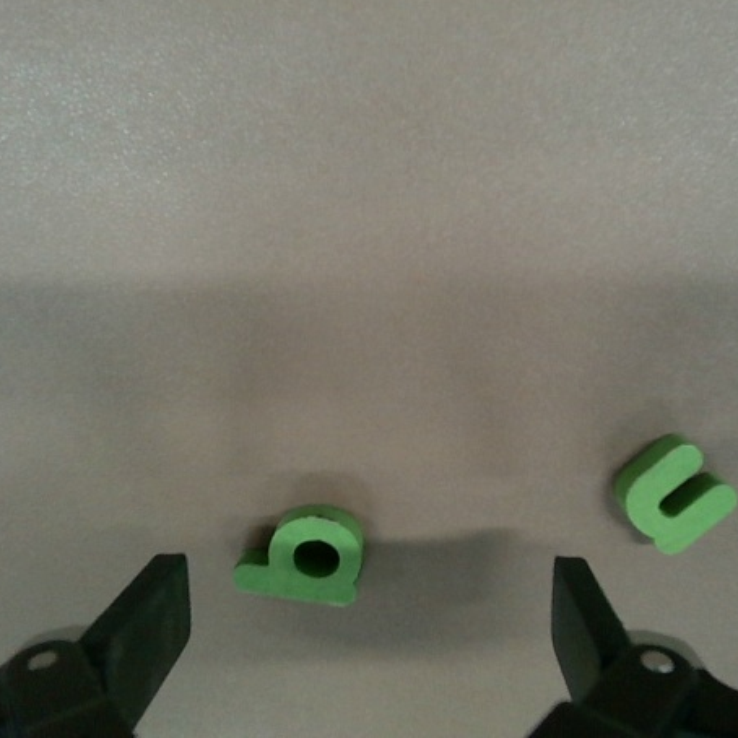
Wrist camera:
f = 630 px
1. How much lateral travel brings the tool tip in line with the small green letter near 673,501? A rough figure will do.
Right by 8 cm
